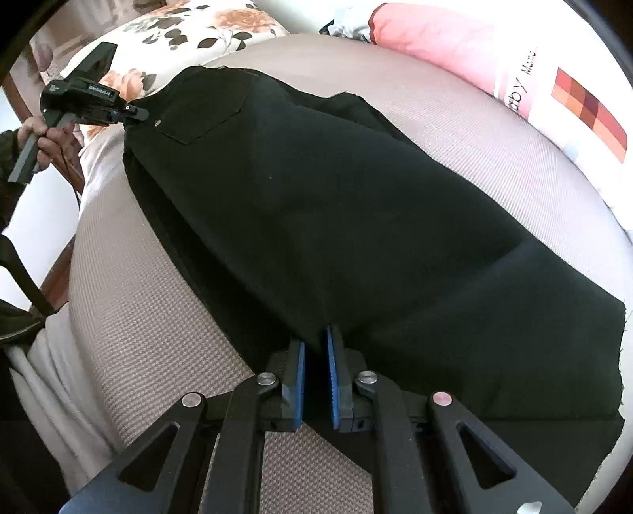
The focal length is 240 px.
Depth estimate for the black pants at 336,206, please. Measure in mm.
154

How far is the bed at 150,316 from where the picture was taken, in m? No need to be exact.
0.14

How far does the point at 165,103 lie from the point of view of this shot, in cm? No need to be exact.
23

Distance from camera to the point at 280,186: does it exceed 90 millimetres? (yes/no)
Yes.

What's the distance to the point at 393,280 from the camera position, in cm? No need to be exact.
13

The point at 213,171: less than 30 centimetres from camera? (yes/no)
Yes.

